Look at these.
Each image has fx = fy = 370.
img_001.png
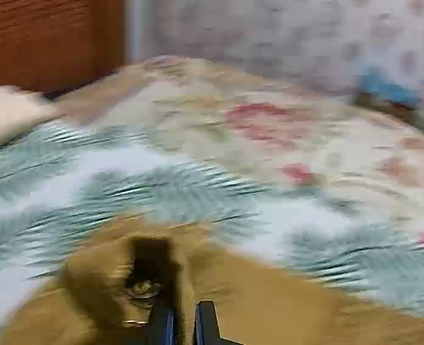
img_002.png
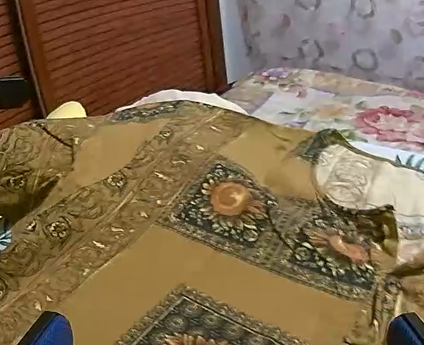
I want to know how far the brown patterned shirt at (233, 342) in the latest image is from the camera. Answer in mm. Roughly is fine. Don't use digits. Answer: two hundred two millimetres
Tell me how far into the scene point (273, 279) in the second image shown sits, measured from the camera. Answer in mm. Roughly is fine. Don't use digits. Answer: two hundred forty millimetres
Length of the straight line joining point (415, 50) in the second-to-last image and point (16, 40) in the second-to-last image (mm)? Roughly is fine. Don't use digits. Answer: one thousand seven hundred seventy-nine millimetres
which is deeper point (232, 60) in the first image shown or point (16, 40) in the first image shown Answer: point (232, 60) in the first image shown
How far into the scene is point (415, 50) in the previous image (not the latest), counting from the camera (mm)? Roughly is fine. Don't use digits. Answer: one thousand six hundred seventy-eight millimetres
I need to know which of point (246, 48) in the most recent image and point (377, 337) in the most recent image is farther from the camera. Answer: point (246, 48) in the most recent image
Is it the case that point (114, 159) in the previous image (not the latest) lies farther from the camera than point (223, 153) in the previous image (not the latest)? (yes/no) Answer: no
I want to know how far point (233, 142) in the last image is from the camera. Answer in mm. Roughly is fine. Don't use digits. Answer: three hundred eighty-five millimetres
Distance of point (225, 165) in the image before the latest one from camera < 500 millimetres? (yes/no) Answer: no
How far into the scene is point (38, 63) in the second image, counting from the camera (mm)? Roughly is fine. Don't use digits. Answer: eight hundred nine millimetres
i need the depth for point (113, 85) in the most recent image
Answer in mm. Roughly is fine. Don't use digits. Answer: one thousand twenty-seven millimetres
